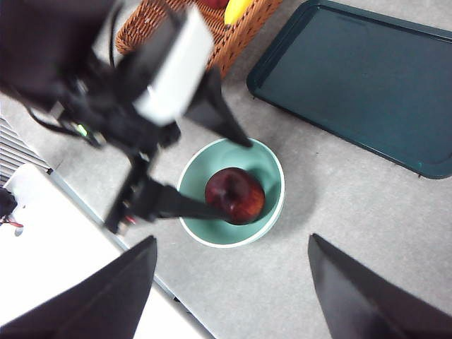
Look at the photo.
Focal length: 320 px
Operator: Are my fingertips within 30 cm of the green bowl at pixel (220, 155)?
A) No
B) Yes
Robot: B)
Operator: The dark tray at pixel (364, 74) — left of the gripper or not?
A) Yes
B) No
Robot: B)
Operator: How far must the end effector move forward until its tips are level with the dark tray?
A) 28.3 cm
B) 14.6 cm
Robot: A)
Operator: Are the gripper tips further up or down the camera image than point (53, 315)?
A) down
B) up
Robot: B)
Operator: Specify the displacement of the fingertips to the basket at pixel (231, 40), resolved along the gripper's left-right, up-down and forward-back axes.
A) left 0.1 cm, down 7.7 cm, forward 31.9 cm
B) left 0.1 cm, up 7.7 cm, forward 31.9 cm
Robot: B)
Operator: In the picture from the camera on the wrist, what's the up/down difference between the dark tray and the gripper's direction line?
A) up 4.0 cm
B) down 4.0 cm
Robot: A)
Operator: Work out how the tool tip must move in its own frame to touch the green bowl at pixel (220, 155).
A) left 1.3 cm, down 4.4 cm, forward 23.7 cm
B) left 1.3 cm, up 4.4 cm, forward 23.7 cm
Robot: A)
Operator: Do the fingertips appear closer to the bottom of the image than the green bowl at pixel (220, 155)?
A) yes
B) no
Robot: A)
